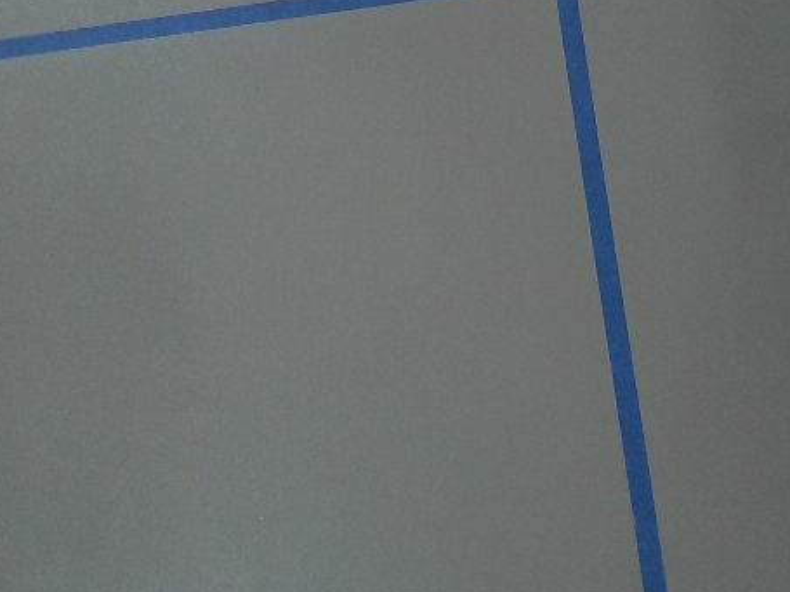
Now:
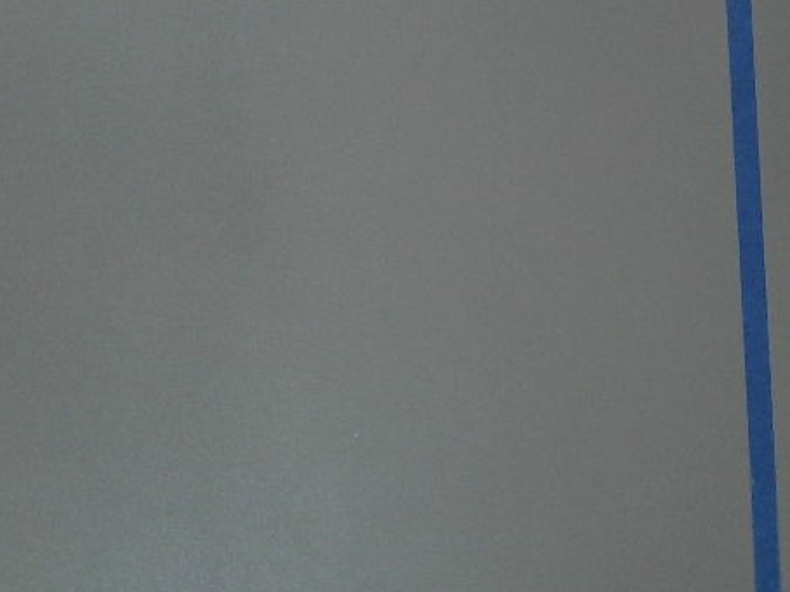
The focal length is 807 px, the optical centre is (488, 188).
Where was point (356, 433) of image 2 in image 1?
[263, 514]
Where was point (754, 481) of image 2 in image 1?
[637, 518]
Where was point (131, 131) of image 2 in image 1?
[32, 243]
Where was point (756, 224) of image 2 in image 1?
[615, 280]
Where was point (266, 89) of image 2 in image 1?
[161, 194]
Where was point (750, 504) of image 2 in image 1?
[637, 540]
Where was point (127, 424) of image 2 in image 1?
[36, 531]
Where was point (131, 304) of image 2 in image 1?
[37, 411]
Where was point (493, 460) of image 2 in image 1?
[396, 527]
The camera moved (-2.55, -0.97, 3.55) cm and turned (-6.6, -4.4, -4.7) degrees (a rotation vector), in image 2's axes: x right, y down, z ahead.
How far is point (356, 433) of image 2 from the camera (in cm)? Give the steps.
Match in image 1: (263, 514)
Lens distortion: small
With the camera's turn undone = (263, 514) rotated by (6.6, 4.4, 4.7) degrees = (315, 390)
Shift in y = 390 - 433 = -43 px
Pixels from centre = 390 - 188 = 202 px
Depth = (focal length * move down - pixels from centre * move ahead) / shift = (807 * (-0.97) - 202 * 3.55) / (-43) = (-782.79 - 717.1) / (-43) = -1499.89 / (-43) = 34.9 cm
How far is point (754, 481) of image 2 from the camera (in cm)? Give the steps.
Match in image 1: (637, 518)
Lens distortion: small
With the camera's turn undone = (637, 518) rotated by (6.6, 4.4, 4.7) degrees = (671, 431)
Shift in x = 671 - 754 = -83 px
Pixels from centre = 671 - 488 = 183 px
Depth = (focal length * move right - pixels from centre * move ahead) / shift = (807 * (-2.55) - 183 * 3.55) / (-83) = (-2057.85 - 649.65) / (-83) = -2707.5 / (-83) = 32.6 cm
